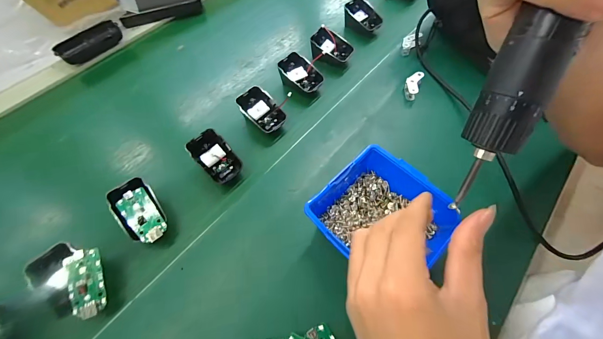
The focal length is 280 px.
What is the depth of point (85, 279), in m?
0.274
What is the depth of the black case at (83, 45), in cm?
50.4
